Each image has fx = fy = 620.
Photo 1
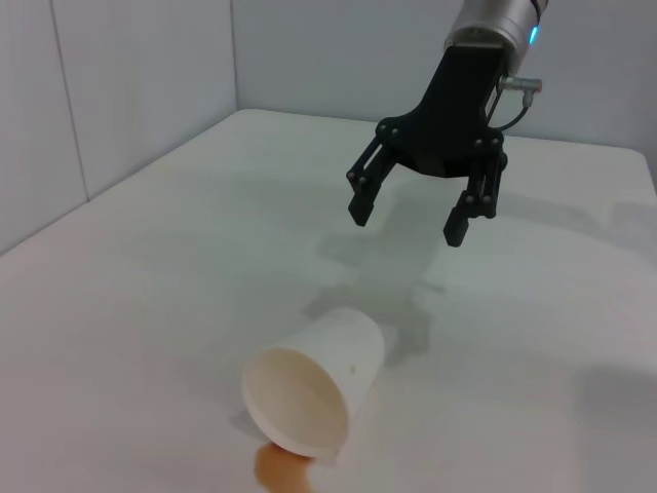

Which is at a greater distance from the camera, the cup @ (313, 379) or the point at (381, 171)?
The point at (381, 171).
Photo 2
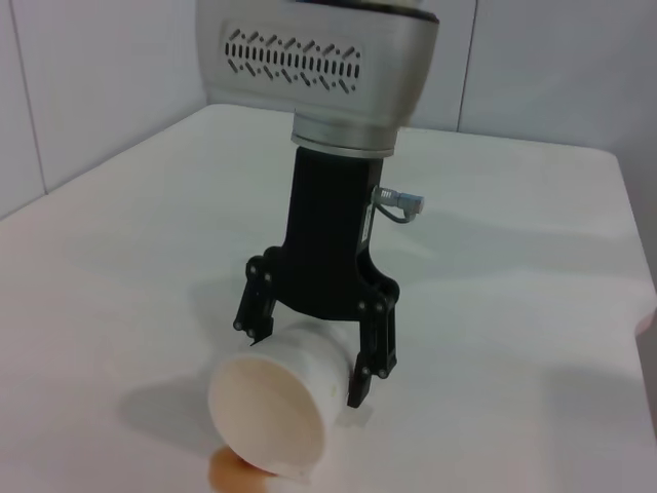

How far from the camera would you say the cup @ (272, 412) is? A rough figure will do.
32 cm.
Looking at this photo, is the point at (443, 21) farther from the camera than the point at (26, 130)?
Yes.
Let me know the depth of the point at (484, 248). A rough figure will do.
59 cm.
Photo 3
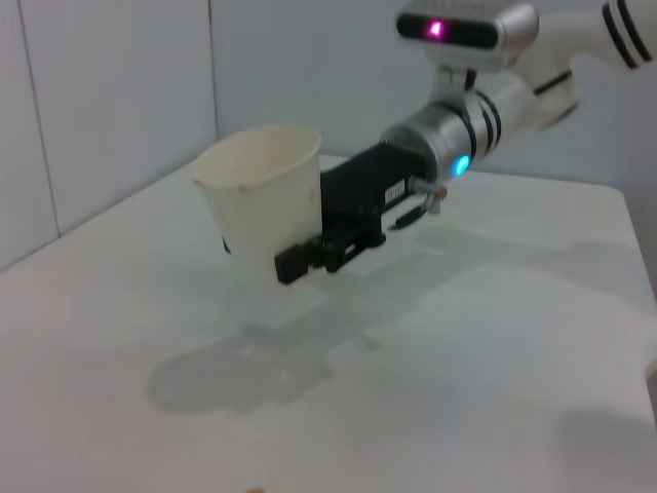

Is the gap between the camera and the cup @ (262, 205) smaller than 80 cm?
Yes.
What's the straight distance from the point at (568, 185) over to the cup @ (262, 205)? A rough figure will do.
63 cm.
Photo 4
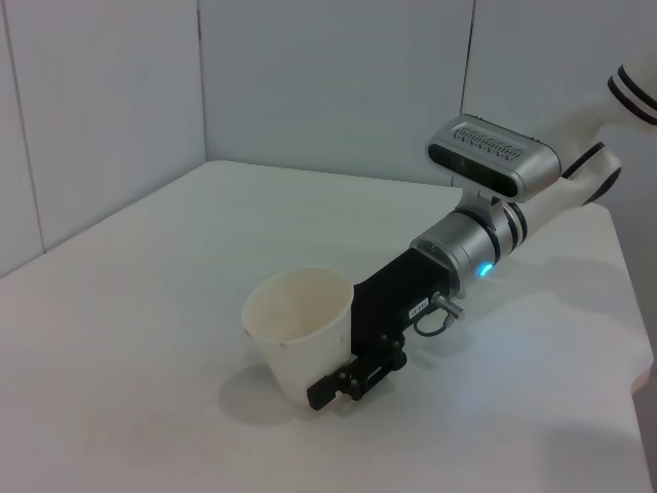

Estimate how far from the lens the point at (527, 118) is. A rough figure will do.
84 cm.
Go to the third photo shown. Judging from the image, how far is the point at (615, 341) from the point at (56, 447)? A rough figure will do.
43 cm.
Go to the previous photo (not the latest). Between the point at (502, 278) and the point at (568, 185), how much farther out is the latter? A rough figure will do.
25 cm.
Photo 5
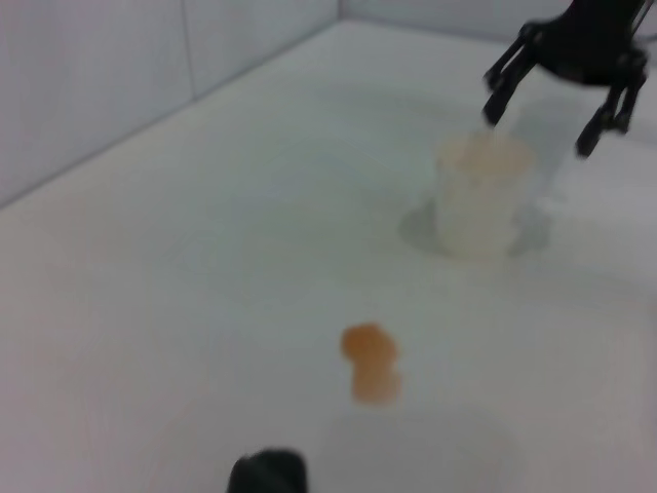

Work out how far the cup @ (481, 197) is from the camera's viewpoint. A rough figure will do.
43 cm.
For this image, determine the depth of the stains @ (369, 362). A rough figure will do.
39 cm.
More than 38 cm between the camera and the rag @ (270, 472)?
No.
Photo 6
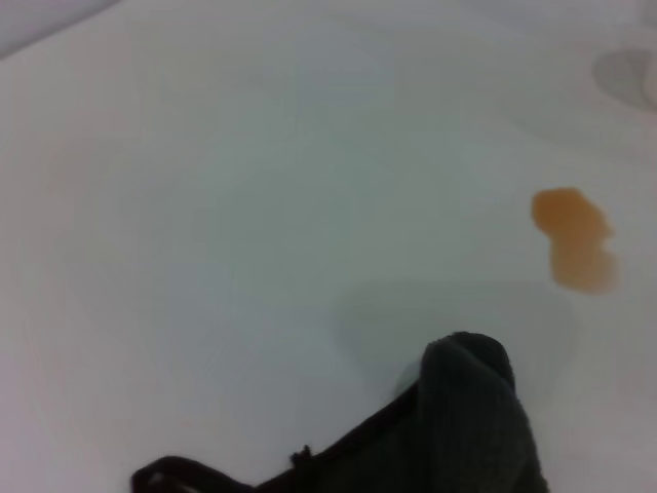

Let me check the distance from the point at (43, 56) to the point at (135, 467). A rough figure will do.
27 cm.
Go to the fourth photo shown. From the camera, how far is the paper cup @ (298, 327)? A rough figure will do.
45 cm.
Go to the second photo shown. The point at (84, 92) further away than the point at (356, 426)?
Yes.
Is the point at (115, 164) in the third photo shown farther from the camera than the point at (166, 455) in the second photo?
Yes.
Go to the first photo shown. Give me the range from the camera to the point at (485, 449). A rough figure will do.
38 cm.
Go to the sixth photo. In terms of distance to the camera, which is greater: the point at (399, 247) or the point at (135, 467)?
The point at (399, 247).
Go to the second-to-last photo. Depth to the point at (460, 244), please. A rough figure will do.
47 cm.
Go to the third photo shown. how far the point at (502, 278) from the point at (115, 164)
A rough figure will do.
45 cm.
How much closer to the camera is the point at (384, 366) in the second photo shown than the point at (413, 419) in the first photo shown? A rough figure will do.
6 cm.
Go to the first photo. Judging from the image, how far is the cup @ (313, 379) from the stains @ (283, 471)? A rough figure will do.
6 cm.
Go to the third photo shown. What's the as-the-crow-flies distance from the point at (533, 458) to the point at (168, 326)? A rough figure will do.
29 cm.
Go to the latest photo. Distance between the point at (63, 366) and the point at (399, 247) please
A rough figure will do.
15 cm.
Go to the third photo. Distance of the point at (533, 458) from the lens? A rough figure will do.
39 cm.
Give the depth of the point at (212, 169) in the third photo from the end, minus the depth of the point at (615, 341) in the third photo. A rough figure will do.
42 cm.
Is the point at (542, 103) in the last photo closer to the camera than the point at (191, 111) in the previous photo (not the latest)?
Yes.
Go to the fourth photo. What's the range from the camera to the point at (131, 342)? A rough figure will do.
51 cm.
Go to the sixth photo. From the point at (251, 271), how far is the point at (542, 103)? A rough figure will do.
21 cm.
